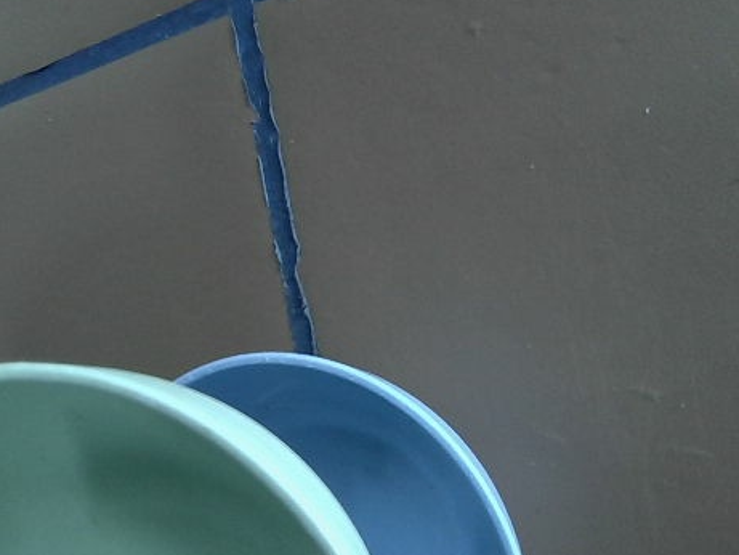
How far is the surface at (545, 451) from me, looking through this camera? 24.0 centimeters.
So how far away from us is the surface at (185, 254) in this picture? 28.4 centimeters.
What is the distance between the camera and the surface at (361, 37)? 26.0 centimeters.
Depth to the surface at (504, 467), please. 24.4 centimeters.
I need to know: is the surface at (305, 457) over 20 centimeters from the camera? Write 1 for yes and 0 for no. 1
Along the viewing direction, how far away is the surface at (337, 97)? 26.3 centimeters.
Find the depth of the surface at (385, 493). 24.6 centimeters.
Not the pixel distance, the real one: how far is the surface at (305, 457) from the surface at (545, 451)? 7.9 centimeters.
